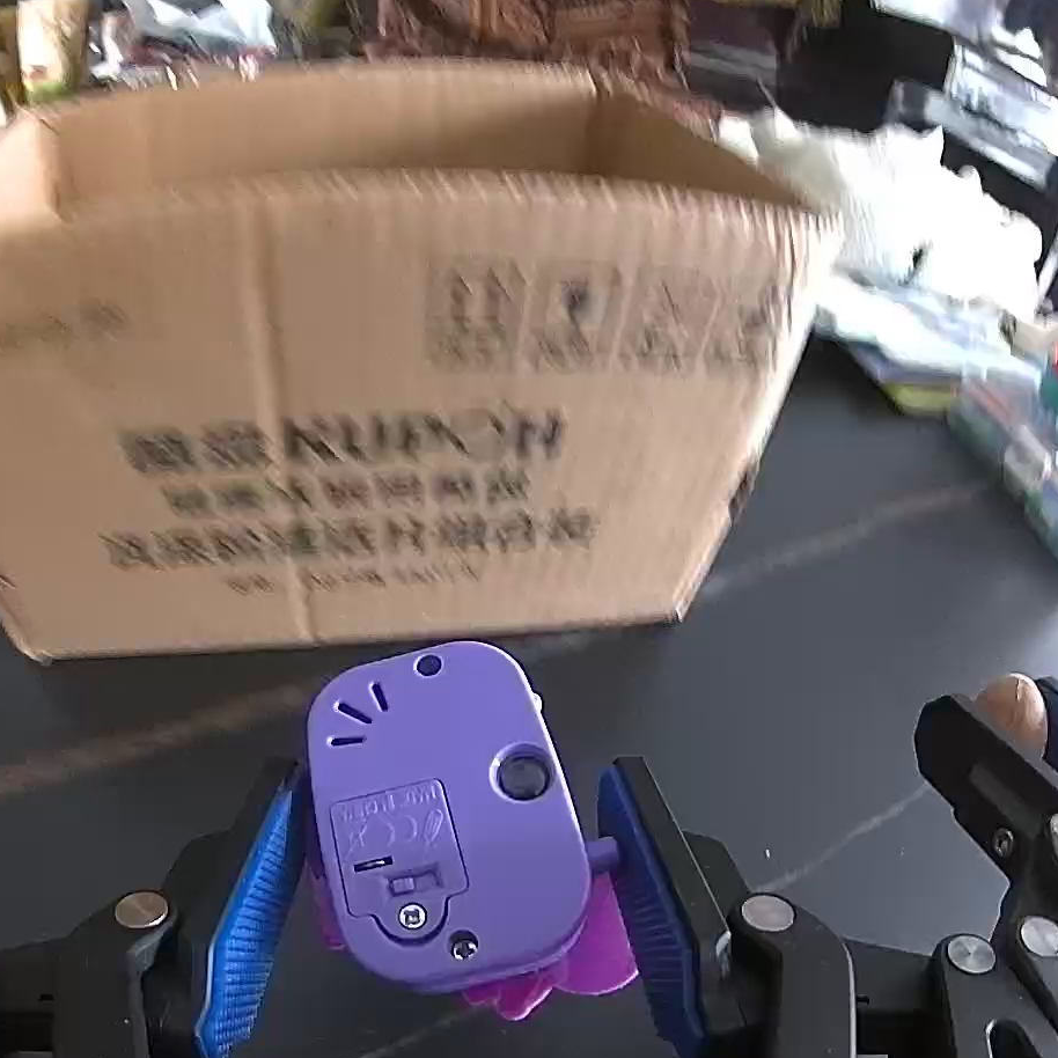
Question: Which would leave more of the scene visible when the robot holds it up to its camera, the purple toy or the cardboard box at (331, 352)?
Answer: the purple toy

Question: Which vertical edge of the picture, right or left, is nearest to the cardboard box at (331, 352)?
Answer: left

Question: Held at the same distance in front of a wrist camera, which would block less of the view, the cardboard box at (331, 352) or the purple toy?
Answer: the purple toy

